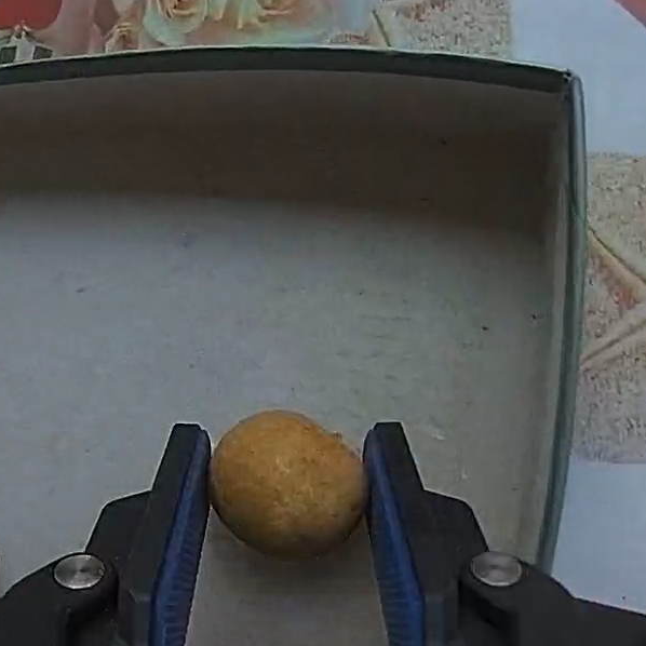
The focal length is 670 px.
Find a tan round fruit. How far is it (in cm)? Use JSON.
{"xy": [290, 484], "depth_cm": 10.7}
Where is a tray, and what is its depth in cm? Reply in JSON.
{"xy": [192, 298], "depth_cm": 14.2}
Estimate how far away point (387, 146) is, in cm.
13.3
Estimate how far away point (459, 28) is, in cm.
13.3
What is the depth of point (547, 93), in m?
0.097
